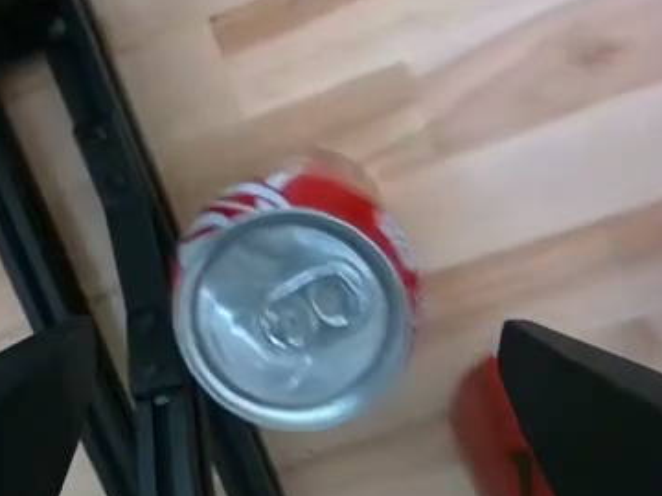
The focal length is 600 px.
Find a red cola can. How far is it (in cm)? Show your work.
Location: (298, 276)
Endpoints: (241, 185), (350, 418)
Apparent size = sqrt((350 - 241)**2 + (418 - 185)**2) = 257 px
Physical size ~ 6.3 cm
Depth = focal length * physical size / apparent size = 600 * 6.3 / 257 = 14.7 cm
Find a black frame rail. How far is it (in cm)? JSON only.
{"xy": [151, 443], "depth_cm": 20.2}
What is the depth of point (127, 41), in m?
0.25
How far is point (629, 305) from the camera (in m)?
0.25
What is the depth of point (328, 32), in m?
0.24
